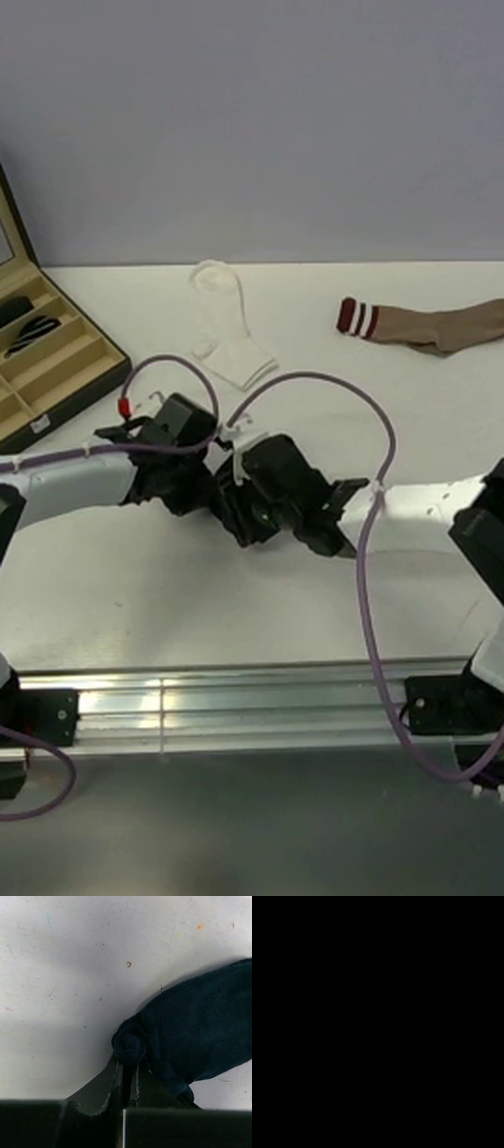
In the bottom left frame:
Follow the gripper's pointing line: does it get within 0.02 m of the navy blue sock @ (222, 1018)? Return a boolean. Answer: False
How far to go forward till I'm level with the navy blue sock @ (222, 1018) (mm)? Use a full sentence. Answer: Counting only the direction the gripper points, the navy blue sock @ (222, 1018) is ahead of the jaw tips by 31 mm.
